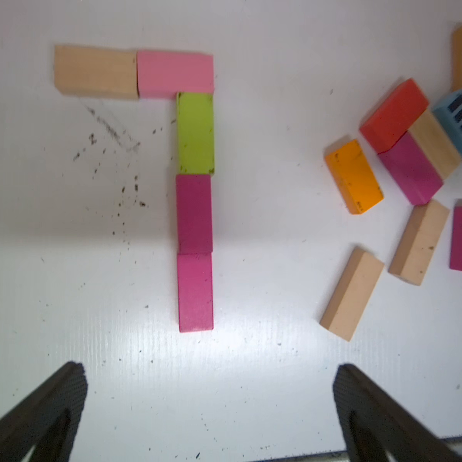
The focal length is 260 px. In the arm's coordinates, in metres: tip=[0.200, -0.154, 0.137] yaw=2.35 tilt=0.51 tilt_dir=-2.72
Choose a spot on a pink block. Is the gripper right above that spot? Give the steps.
Pink block: at (172, 72)
Going straight down, the gripper lands at: (184, 298)
Gap right in the image ≈ -0.009 m
Gap up in the image ≈ 0.166 m
Image right, in the arm's axes = (cos(yaw), sin(yaw)) = (cos(2.35), sin(2.35)) = (-0.703, 0.711)
Image up, in the arm's axes = (-sin(yaw), cos(yaw)) = (-0.711, -0.703)
Move = gap right * image right + gap up * image up = -0.009 * (-0.703, 0.711) + 0.166 * (-0.711, -0.703) = (-0.112, -0.123) m
New position = tip + move = (0.200, -0.154) + (-0.112, -0.123) = (0.088, -0.277) m
Length of the move = sqrt((-0.112)^2 + (-0.123)^2) = 0.166 m
Lined up (within 0.02 m)? 0.166 >= 0.02, so no
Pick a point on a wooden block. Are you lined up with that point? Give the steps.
Wooden block: at (362, 272)
Going straight down, the gripper lands at: (184, 298)
Gap right in the image ≈ 0.160 m
Gap up in the image ≈ 0.015 m
Image right, in the arm's axes = (cos(yaw), sin(yaw)) = (cos(2.35), sin(2.35)) = (-0.703, 0.711)
Image up, in the arm's axes = (-sin(yaw), cos(yaw)) = (-0.711, -0.703)
Move = gap right * image right + gap up * image up = 0.160 * (-0.703, 0.711) + 0.015 * (-0.711, -0.703) = (-0.123, 0.103) m
New position = tip + move = (0.200, -0.154) + (-0.123, 0.103) = (0.077, -0.051) m
Length of the move = sqrt((-0.123)^2 + 0.103^2) = 0.160 m
Lined up (within 0.02 m)? 0.160 >= 0.02, so no
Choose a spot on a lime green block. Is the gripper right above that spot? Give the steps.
Lime green block: at (195, 133)
Going straight down, the gripper lands at: (184, 298)
Gap right in the image ≈ 0.009 m
Gap up in the image ≈ 0.123 m
Image right, in the arm's axes = (cos(yaw), sin(yaw)) = (cos(2.35), sin(2.35)) = (-0.703, 0.711)
Image up, in the arm's axes = (-sin(yaw), cos(yaw)) = (-0.711, -0.703)
Move = gap right * image right + gap up * image up = 0.009 * (-0.703, 0.711) + 0.123 * (-0.711, -0.703) = (-0.094, -0.080) m
New position = tip + move = (0.200, -0.154) + (-0.094, -0.080) = (0.106, -0.234) m
Length of the move = sqrt((-0.094)^2 + (-0.080)^2) = 0.123 m
Lined up (within 0.02 m)? 0.123 >= 0.02, so no
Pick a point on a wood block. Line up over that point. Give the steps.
Wood block: at (409, 266)
Going straight down, the gripper lands at: (184, 298)
Gap right in the image ≈ 0.206 m
Gap up in the image ≈ 0.018 m
Image right, in the arm's axes = (cos(yaw), sin(yaw)) = (cos(2.35), sin(2.35)) = (-0.703, 0.711)
Image up, in the arm's axes = (-sin(yaw), cos(yaw)) = (-0.711, -0.703)
Move = gap right * image right + gap up * image up = 0.206 * (-0.703, 0.711) + 0.018 * (-0.711, -0.703) = (-0.158, 0.134) m
New position = tip + move = (0.200, -0.154) + (-0.158, 0.134) = (0.042, -0.020) m
Length of the move = sqrt((-0.158)^2 + 0.134^2) = 0.207 m
Lined up to begin with (within 0.02 m)? 0.207 >= 0.02, so no
